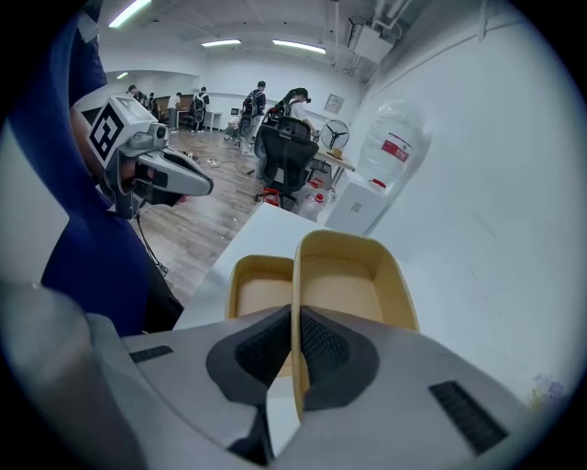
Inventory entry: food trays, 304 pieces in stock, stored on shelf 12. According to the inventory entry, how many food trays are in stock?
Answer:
There are 304 pieces in stock.
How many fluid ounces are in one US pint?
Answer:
16 fluid ounces
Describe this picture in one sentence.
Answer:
A wide-angle view shows a gripper at a tan, open-topped container on a white table, with a second gripper at the left and people in a large room behind.
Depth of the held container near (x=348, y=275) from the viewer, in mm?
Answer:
~150 mm.
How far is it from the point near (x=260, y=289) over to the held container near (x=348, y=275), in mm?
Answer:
~142 mm.
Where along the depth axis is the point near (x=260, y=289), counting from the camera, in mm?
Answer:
~216 mm.
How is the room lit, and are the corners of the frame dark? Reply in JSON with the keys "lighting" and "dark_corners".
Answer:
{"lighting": "bright ceiling strip lights", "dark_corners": true}
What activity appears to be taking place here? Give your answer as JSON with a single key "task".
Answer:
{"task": "handling a tan open container with a gripper"}
